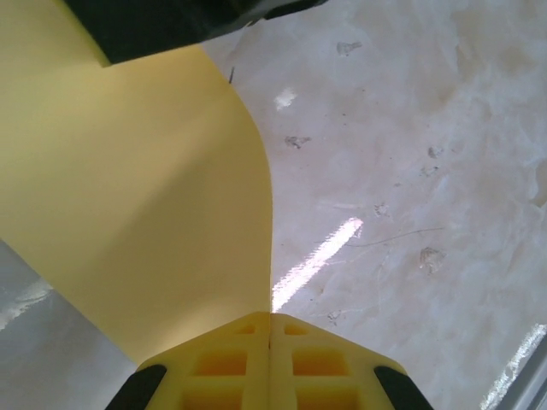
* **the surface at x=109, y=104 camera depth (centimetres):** 11.7
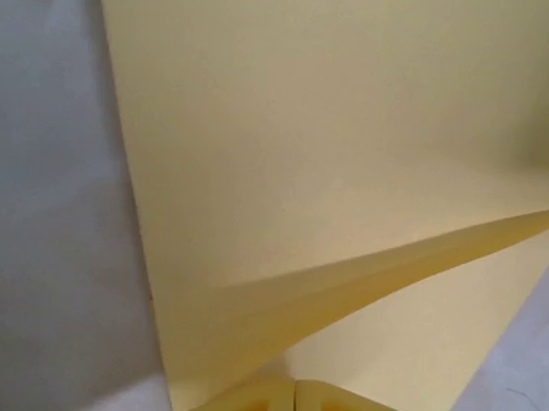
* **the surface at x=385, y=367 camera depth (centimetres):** 12.9
